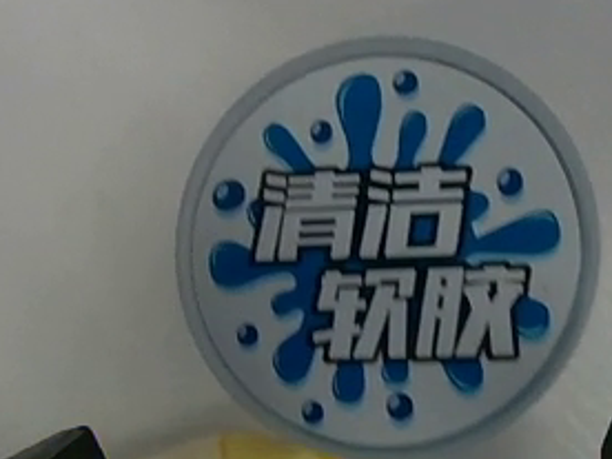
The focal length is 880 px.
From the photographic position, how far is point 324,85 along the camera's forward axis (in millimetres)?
131

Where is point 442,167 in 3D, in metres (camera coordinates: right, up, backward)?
(0.020, 0.009, -0.126)

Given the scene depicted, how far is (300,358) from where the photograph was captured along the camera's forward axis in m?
0.128

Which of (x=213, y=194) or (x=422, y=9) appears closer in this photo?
(x=213, y=194)

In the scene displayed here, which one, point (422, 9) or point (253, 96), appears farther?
point (422, 9)

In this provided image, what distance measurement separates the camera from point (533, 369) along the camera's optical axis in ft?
0.393

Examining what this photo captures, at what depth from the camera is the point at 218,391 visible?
19.9cm

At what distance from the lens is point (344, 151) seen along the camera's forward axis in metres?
0.130

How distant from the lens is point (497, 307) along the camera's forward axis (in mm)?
122

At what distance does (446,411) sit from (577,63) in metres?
0.100

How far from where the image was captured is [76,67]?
215 mm

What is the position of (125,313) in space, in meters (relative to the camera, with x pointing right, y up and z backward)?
(-0.041, -0.020, -0.206)

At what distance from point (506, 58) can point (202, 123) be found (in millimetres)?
70

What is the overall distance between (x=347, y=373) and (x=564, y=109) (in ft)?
0.308

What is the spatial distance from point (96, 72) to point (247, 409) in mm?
112

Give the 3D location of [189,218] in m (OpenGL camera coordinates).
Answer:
(-0.017, 0.001, -0.134)

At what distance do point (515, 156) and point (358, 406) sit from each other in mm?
42

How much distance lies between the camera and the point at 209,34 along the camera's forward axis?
0.209m

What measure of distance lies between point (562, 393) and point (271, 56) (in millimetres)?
99

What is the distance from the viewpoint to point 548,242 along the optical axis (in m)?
0.121
